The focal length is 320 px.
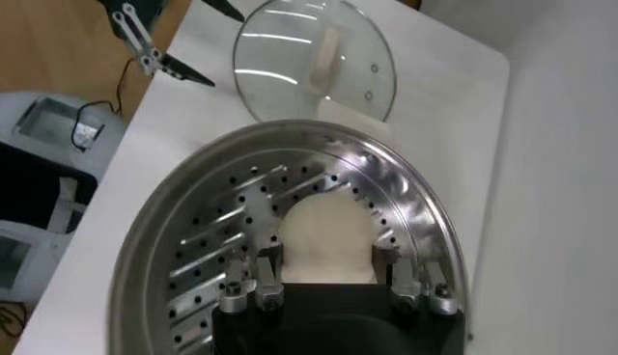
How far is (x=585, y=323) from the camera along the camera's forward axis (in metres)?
0.356

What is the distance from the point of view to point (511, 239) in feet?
1.621

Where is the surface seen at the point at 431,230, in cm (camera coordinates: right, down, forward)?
(11.3, 4.9, 30.0)

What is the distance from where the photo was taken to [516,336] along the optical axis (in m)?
0.431

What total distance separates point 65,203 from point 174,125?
1.922 ft

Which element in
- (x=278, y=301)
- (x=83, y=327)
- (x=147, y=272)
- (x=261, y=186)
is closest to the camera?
(x=278, y=301)

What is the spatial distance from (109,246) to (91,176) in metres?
0.576

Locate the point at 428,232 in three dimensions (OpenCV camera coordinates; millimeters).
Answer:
(112, 51, 304)

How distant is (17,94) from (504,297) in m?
1.281

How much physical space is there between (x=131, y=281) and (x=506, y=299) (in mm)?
491

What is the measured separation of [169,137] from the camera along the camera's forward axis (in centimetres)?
46.5

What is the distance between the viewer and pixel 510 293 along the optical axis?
0.461m

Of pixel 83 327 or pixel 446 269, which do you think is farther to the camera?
pixel 83 327

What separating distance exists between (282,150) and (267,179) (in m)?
0.034

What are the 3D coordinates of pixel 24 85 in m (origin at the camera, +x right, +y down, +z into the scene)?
(-0.991, -0.322, 1.080)

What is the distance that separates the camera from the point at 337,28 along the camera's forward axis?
556 millimetres

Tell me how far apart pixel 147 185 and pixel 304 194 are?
0.823ft

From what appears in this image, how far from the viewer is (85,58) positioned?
3.732ft

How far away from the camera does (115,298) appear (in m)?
0.229

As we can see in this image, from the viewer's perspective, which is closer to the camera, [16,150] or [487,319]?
[487,319]

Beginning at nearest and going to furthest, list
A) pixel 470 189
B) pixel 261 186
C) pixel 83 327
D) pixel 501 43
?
1. pixel 261 186
2. pixel 83 327
3. pixel 470 189
4. pixel 501 43

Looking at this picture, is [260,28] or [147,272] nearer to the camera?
[147,272]

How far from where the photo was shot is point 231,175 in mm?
323
